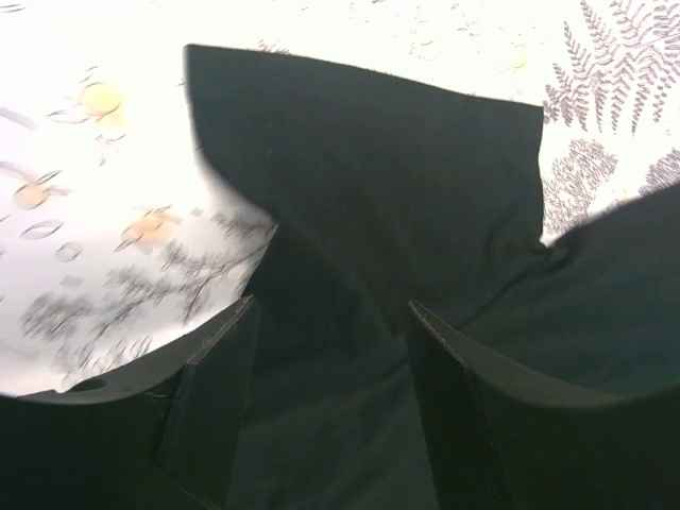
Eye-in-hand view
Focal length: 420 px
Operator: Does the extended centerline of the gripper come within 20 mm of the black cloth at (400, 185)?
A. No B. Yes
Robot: A
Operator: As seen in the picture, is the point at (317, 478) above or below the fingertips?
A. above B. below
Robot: B
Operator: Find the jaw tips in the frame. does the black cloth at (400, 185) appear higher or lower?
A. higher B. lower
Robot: A
